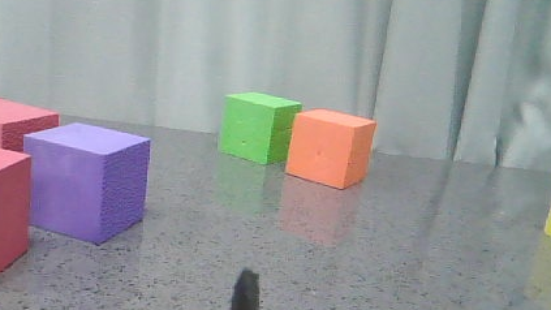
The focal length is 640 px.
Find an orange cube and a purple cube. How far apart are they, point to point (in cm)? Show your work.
Orange cube: pixel (331, 141), depth ~ 59.5 cm
Purple cube: pixel (89, 167), depth ~ 39.6 cm
Difference across the image ~ 18.6 cm
Depth difference = 59.5 - 39.6 = 19.9 cm
Distance = sqrt(difference across the image**2 + depth difference**2) = sqrt(18.6**2 + 19.9**2) = 27.2 cm
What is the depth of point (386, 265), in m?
0.441
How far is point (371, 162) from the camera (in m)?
0.722
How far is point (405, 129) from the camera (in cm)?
76.8
